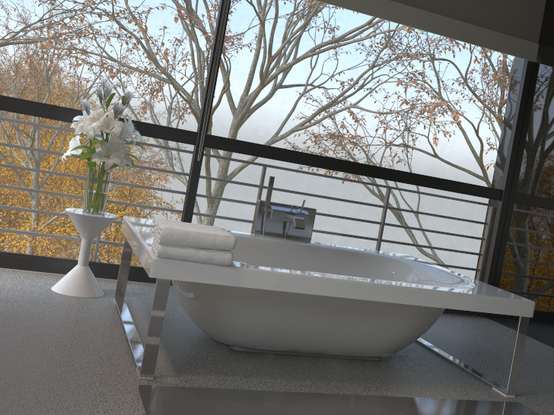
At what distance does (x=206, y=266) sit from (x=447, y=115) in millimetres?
5083

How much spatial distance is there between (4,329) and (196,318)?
2.85 feet

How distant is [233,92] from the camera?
21.0 feet

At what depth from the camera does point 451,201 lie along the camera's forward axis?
7304mm

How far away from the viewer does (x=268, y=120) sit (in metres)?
6.50

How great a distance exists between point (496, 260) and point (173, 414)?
378cm

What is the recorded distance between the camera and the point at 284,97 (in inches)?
258

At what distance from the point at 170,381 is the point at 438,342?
215 centimetres

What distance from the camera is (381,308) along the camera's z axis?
11.1 feet

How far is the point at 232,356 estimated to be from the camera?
3353mm

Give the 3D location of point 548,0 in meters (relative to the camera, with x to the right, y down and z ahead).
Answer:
(2.25, -1.72, 5.40)

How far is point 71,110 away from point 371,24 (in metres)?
15.1

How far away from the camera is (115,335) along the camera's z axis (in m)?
3.39

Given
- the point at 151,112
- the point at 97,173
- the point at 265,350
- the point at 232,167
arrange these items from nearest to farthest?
the point at 265,350
the point at 97,173
the point at 232,167
the point at 151,112

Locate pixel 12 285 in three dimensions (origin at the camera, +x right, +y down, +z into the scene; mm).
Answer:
(-1526, 448, 4042)

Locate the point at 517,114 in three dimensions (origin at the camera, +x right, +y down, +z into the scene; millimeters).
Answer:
(2006, -775, 5480)

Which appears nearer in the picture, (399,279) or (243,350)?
(243,350)

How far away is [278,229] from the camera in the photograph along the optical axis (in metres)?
4.40

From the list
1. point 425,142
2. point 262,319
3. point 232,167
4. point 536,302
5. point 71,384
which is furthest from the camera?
point 425,142

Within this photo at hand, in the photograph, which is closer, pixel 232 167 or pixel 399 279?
pixel 399 279

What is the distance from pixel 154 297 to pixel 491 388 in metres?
1.88

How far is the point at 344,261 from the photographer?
430 centimetres

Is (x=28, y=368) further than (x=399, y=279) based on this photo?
No
